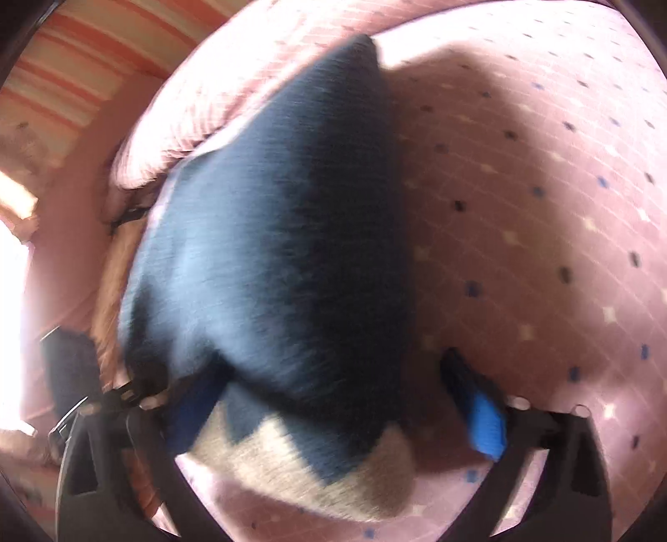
| camera-to-surface at 166,129 distance | 44.8 centimeters. |
| depth of the bedspread at 542,209 | 10.6 centimeters. |
| the surface at 318,472 observed depth | 7.7 centimeters. |
| range to the surface at 148,262 | 18.4 centimeters. |
| the surface at 302,308/the surface at 418,366 farther from lens | The surface at 418,366. |
| the surface at 507,389 distance to camera | 9.5 centimeters. |
| the surface at 516,295 distance from lens | 10.6 centimeters. |
